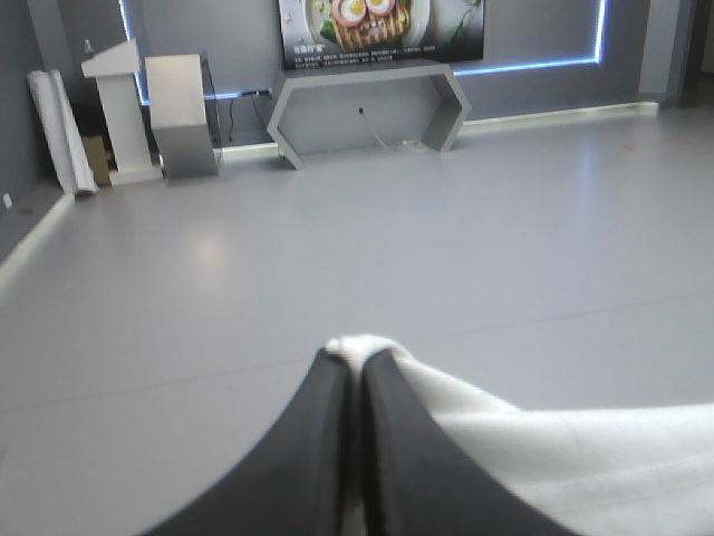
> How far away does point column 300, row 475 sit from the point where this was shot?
7.1 centimeters
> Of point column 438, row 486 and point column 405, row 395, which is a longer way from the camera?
Point column 405, row 395
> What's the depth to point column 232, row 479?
7.2 centimeters
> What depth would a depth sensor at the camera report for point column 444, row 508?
6.3 centimeters
